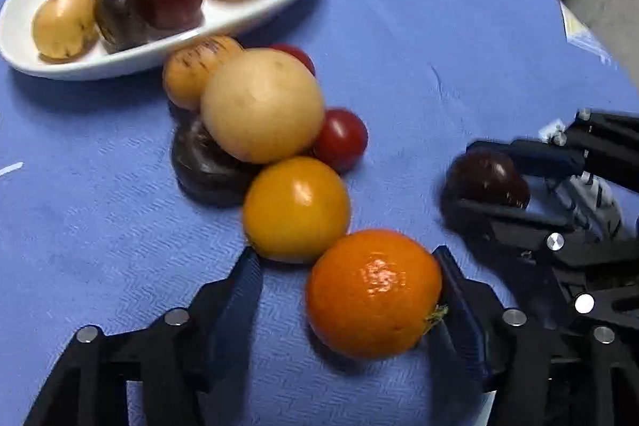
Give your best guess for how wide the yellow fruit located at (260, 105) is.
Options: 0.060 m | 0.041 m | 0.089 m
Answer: 0.041 m
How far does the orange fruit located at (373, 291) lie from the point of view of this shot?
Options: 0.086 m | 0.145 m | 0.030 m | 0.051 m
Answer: 0.086 m
